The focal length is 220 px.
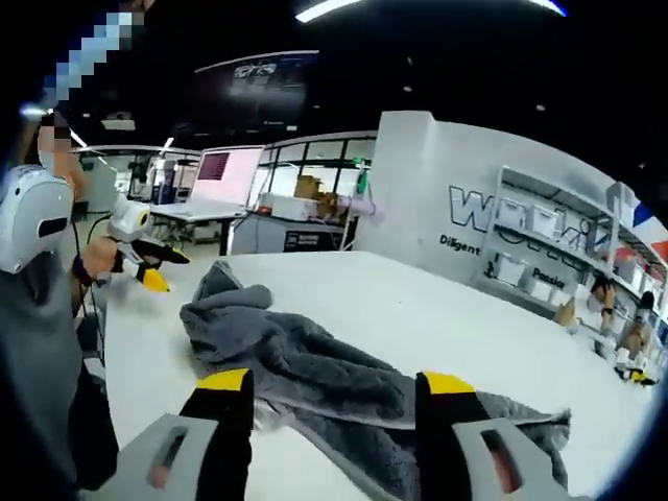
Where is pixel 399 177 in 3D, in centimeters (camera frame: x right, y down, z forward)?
(79.7, -114.8, 250.5)

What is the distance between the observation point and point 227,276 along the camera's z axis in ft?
0.985

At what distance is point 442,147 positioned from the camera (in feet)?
7.482

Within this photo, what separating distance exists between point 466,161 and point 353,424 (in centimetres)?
294.2

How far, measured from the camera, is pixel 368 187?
2495 mm

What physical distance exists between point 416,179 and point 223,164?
2314 millimetres

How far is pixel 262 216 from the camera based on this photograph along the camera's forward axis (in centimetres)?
234.8

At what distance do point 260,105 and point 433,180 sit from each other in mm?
2453

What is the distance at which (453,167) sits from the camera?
2.247 metres

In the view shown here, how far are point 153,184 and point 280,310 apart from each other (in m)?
6.024

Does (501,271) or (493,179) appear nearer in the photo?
(501,271)

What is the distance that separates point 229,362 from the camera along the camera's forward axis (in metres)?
0.197

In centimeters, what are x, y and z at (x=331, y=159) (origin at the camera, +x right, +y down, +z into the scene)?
(-7.5, -211.9, 384.6)

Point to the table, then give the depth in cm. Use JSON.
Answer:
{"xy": [418, 313], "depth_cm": 49.8}

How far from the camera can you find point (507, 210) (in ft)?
5.072

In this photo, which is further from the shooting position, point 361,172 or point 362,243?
point 362,243

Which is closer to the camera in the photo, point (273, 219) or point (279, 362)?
point (279, 362)

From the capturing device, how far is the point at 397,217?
2.605 metres
